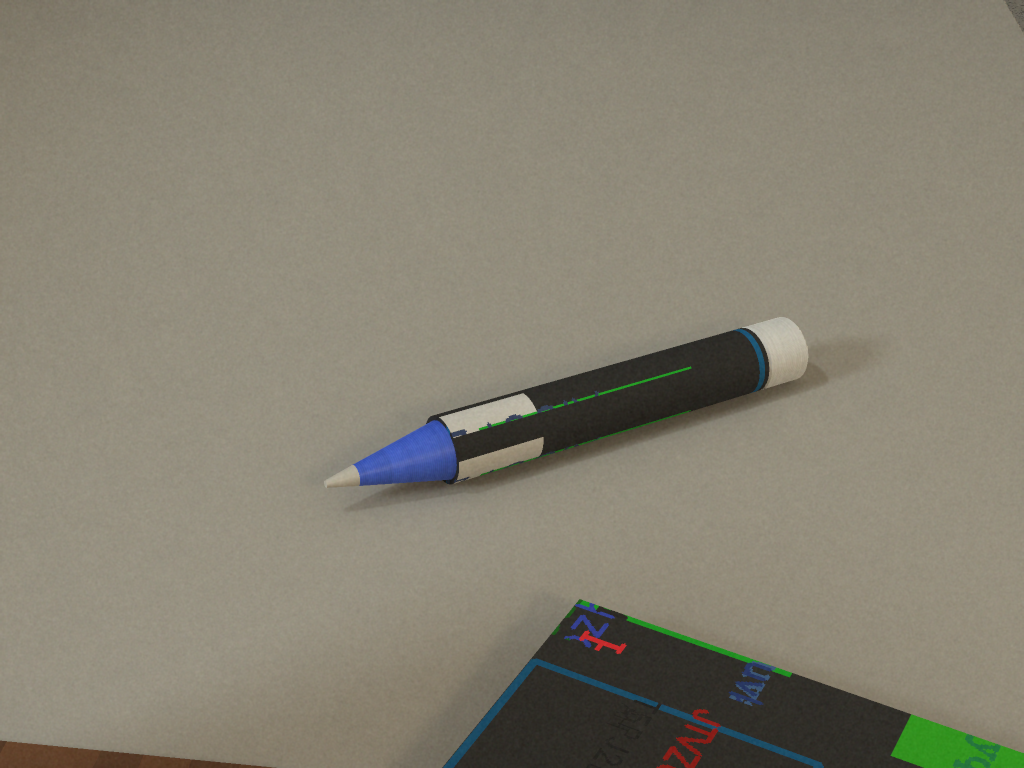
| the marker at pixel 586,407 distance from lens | 452mm |
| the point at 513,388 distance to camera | 487mm |
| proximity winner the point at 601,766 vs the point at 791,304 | the point at 601,766 |
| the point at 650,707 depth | 357mm |
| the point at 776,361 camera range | 480mm |
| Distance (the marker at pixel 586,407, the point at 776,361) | 61mm |
